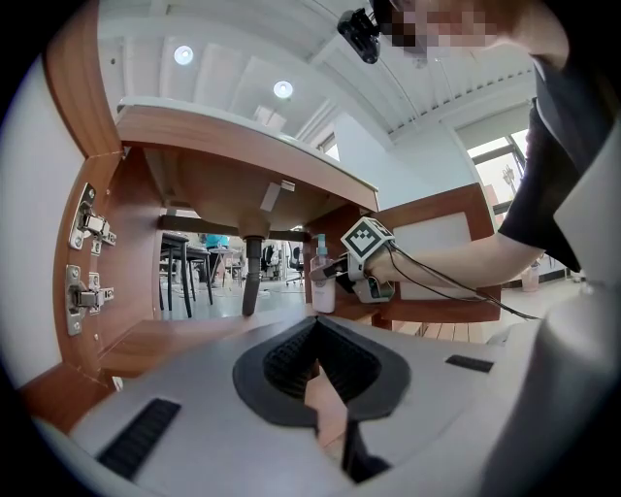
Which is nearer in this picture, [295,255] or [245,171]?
[245,171]

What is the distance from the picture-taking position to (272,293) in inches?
69.49

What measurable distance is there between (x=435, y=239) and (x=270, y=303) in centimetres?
121.7

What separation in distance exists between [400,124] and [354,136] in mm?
1174

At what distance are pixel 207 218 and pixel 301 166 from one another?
0.26m

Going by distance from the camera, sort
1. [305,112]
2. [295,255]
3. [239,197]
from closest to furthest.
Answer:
[239,197] < [295,255] < [305,112]

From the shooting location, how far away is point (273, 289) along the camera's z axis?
219.8 centimetres

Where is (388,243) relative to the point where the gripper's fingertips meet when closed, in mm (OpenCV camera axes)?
(139, -56, 155)

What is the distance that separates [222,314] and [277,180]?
0.88m

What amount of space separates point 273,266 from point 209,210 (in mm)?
5223

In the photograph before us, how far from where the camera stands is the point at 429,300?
0.26m

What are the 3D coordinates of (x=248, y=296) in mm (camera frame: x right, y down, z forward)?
(-161, 132, 343)

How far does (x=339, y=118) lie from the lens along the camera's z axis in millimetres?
3245

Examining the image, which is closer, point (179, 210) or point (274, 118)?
point (179, 210)

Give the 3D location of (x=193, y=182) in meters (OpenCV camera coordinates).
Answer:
(-0.228, -0.118, 0.223)

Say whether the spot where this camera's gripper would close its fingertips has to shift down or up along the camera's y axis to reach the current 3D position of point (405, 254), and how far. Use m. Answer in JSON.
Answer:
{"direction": "up", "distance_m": 0.034}

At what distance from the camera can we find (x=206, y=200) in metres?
0.25

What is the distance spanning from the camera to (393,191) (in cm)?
223.1

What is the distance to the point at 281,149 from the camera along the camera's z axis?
0.22 m

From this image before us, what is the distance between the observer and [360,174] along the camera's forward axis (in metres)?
2.76

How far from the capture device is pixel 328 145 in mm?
4091

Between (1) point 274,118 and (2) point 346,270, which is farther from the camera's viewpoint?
(1) point 274,118

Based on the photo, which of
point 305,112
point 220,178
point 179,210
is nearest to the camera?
point 220,178

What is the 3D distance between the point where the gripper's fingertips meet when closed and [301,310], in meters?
0.31

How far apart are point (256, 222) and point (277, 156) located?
0.17 m

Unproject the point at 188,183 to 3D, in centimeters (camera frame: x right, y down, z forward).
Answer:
(-24.4, -12.0, 22.6)

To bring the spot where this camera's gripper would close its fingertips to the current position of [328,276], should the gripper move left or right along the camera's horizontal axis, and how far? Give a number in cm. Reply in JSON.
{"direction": "right", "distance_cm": 2.7}
